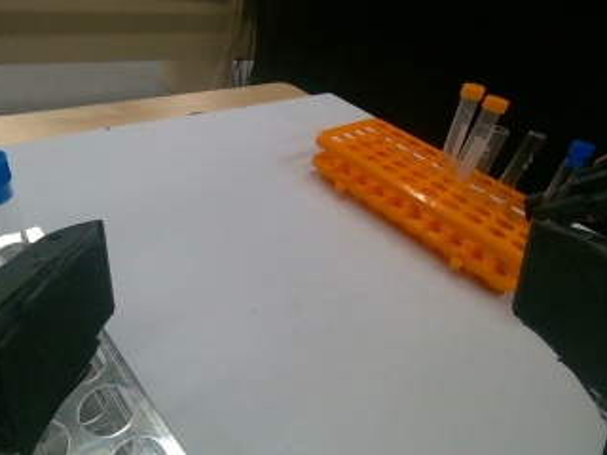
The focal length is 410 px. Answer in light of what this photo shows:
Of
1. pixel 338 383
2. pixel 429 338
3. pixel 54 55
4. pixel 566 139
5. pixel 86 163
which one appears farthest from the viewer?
pixel 54 55

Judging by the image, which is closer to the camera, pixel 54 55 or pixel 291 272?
pixel 291 272

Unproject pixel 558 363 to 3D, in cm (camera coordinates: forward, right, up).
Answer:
(33.2, 19.5, -10.4)

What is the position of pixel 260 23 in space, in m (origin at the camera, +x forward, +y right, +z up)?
(1.445, -0.153, 0.722)

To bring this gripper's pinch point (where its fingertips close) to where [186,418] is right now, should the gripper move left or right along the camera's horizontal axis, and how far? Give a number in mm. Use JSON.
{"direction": "left", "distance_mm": 63}

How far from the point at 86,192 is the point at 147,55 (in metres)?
1.499

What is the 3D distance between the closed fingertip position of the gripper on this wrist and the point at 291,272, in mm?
222

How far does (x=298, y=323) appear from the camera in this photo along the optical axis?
0.293m

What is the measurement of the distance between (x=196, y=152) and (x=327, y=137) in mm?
143

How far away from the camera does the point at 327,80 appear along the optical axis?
148.8cm

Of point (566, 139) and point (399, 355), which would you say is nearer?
point (399, 355)

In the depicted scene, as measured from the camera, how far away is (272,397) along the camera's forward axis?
243mm

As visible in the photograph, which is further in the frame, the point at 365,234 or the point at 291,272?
the point at 365,234

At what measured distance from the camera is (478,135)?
0.414m

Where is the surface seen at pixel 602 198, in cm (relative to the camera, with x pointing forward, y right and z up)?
(35.8, 24.4, 2.4)

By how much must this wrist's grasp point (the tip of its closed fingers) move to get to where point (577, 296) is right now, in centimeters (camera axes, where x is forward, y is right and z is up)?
(-3.4, 5.1, -0.5)

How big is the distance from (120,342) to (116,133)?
0.274m

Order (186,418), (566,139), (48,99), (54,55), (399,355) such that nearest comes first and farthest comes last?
(186,418) → (399,355) → (566,139) → (54,55) → (48,99)

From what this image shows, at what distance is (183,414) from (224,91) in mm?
546

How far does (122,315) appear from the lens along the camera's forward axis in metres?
0.257

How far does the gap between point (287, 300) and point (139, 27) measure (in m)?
1.590

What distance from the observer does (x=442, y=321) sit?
0.334 m

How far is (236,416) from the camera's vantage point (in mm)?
227

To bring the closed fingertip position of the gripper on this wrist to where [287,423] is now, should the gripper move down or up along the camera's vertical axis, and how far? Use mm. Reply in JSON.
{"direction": "down", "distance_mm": 104}

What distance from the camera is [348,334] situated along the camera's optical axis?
0.976ft

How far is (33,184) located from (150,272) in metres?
0.143

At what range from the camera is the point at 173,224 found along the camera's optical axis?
1.120 feet
